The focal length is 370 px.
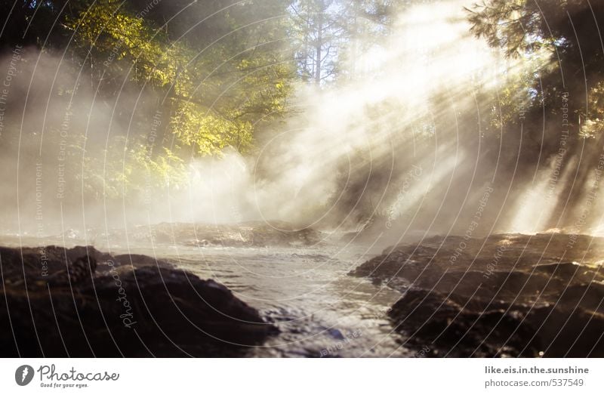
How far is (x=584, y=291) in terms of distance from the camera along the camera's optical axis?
5.62 metres

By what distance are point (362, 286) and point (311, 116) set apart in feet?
28.2

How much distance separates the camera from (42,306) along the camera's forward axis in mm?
4555

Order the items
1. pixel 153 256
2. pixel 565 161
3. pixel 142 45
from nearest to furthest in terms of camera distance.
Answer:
pixel 153 256 < pixel 142 45 < pixel 565 161

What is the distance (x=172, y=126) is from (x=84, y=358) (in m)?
6.31

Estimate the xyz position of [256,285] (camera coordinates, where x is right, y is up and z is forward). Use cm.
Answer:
(-83, -159, 670)

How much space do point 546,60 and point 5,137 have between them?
38.9ft

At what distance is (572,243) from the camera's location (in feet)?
22.5

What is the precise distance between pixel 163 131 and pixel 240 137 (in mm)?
2349

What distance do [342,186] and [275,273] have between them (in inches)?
431

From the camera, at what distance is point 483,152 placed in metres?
13.6

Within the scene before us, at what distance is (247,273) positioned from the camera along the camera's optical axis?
7449 millimetres

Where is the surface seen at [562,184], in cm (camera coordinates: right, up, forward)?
(742, 37, 1051)

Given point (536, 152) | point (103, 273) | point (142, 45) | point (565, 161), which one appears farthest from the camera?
point (536, 152)

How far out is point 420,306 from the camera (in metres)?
5.82

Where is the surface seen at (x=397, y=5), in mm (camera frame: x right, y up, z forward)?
(3607, 7243, 13953)

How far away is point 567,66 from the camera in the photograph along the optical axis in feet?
27.0

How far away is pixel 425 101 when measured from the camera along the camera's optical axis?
41.8 ft

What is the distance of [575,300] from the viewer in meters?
5.54

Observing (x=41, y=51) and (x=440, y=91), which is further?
(x=440, y=91)

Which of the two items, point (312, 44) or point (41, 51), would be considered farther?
point (312, 44)

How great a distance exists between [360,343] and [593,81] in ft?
25.3

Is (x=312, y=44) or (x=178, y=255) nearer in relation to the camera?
(x=178, y=255)
